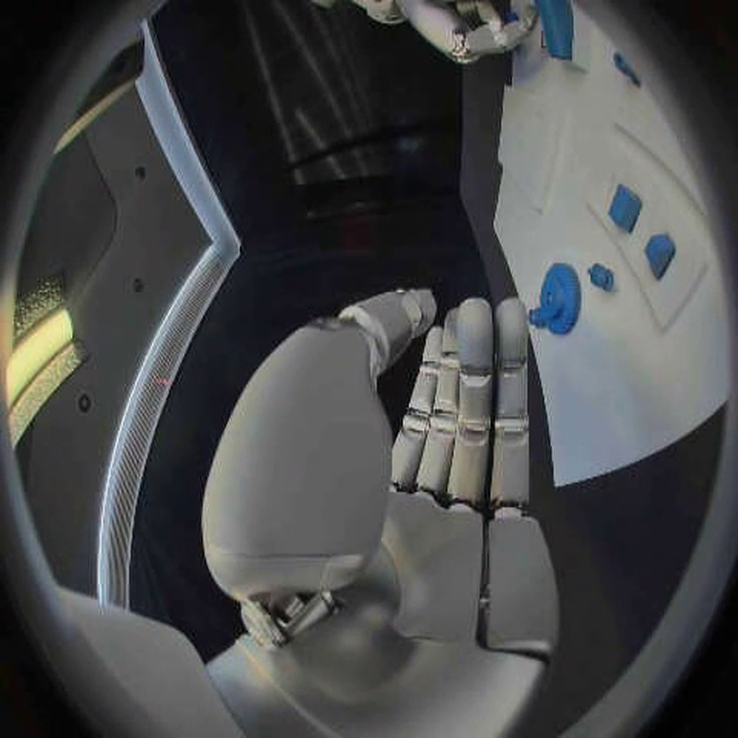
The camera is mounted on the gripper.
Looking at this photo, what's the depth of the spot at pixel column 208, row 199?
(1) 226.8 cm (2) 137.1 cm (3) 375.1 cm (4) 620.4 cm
(2)
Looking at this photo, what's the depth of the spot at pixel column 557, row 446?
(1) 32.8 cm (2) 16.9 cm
(2)
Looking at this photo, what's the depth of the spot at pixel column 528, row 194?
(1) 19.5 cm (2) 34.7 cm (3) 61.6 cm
(1)
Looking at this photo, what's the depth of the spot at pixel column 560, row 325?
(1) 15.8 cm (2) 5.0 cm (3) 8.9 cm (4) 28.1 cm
(1)
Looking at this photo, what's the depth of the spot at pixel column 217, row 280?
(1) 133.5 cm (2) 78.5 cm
(1)
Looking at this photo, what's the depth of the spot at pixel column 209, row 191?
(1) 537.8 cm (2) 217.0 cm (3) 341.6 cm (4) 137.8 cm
(4)
